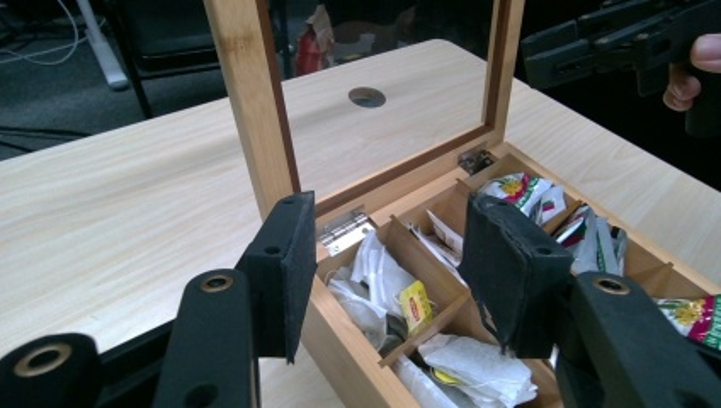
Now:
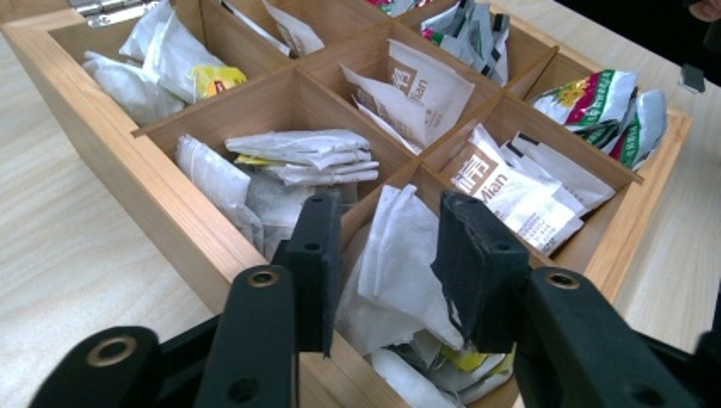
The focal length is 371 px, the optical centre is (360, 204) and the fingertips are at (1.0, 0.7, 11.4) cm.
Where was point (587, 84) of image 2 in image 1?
[703, 308]
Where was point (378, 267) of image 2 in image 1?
out of view
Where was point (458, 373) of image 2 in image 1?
out of view
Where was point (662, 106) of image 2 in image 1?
out of view
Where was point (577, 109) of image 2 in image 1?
[695, 332]
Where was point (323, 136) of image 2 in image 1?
[508, 380]
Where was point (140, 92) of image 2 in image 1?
[371, 319]
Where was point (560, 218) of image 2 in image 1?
out of view
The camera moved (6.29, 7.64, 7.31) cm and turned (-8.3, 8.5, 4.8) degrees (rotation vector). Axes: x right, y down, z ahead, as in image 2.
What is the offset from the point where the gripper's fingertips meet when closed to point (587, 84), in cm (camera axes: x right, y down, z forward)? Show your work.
Match in image 1: (703, 308)
Lens distortion: small
With the camera's turn undone = (703, 308) rotated by (8.3, -8.5, -4.8) degrees = (611, 221)
Shift in y = 221 - 84 = 137 px
Pixels from centre = 221 - 204 = 17 px
Depth = (focal length * move down - pixels from centre * move ahead) / shift = (371 * 7.64 - 17 * 7.31) / 137 = (2834.44 - 124.27) / 137 = 2710.17 / 137 = 19.8 cm
Right of the camera ~ 12.3 cm
Down from the camera ~ -6.5 cm
Offset = (right, down, depth) - fingertips = (12.3, -6.5, 19.8) - (1.0, 0.7, 11.4) = (11.3, -7.2, 8.4) cm
Would the fingertips close on that exact spot? no
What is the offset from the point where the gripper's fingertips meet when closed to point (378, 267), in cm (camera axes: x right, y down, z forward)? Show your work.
Match in image 1: out of view, so can't triangulate
Estimated depth ~ 10.5 cm
Right of the camera = (x - centre x) * depth / focal length = (378 - 360) * 10.5 / 371 = 0.5 cm
Down from the camera = (y - centre y) * depth / focal length = (267 - 204) * 10.5 / 371 = 1.8 cm
Offset = (right, down, depth) - fingertips = (0.5, 1.8, 10.5) - (1.0, 0.7, 11.4) = (-0.5, 1.1, -0.9) cm
Would the fingertips close on that exact spot? yes
